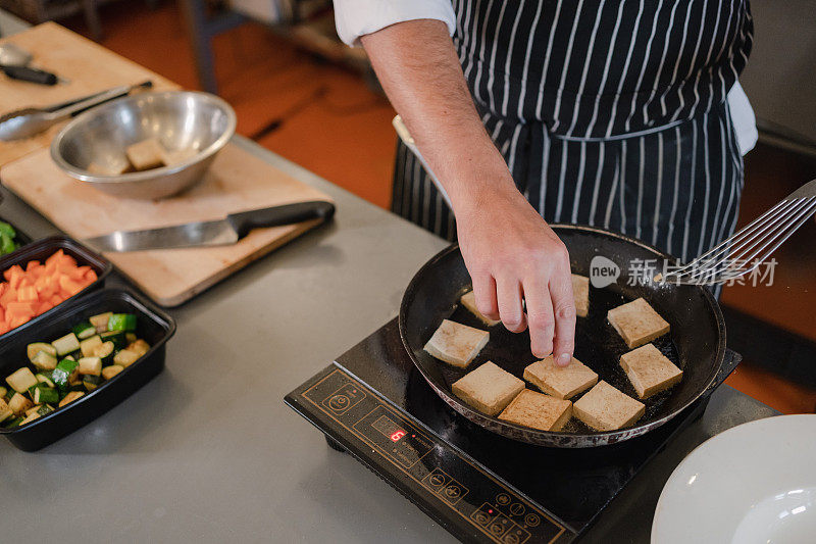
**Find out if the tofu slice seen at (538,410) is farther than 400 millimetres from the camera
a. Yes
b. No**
a

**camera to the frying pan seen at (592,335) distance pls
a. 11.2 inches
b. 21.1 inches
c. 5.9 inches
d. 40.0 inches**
d

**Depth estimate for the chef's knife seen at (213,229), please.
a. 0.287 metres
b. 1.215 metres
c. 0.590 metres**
b

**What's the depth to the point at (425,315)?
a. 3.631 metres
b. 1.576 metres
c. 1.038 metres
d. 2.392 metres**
c

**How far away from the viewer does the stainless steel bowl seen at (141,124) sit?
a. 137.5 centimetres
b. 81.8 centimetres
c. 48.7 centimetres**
a

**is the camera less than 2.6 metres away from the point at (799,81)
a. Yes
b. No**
a

